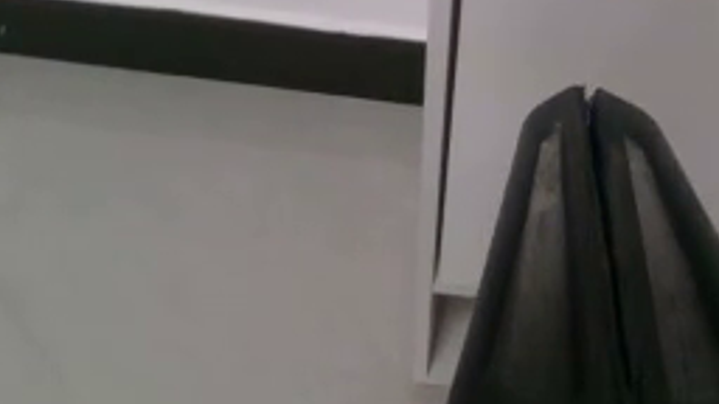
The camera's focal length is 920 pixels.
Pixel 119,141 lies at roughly 63 centimetres from the camera.
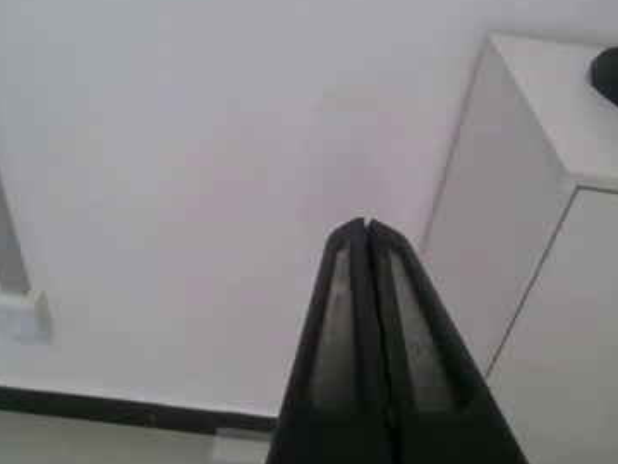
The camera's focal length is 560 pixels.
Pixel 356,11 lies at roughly 47 centimetres from the camera.
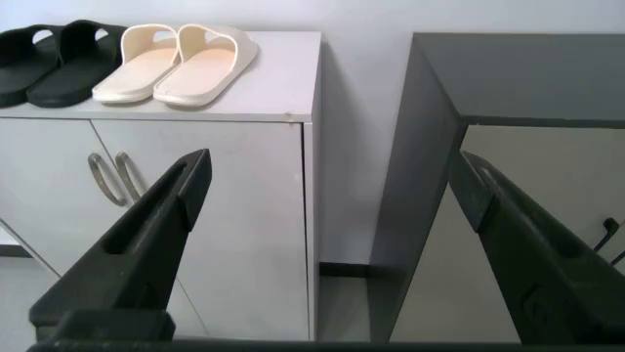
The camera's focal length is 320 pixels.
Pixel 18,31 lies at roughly 40 centimetres from the camera.
